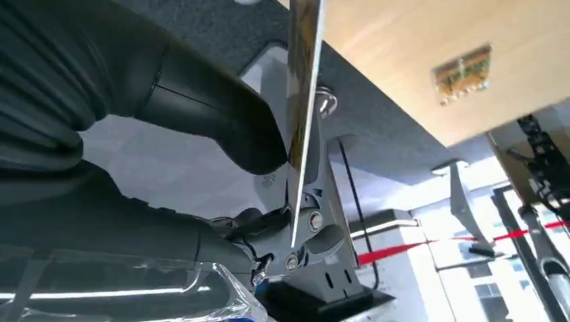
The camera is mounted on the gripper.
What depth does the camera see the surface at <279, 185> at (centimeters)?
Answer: 105.8
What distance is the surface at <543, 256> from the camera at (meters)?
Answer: 1.385
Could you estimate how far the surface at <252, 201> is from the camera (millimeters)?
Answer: 3157
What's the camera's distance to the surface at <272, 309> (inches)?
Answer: 33.9
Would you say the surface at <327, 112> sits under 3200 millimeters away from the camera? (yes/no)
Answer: Yes
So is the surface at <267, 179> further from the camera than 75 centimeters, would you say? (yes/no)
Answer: Yes
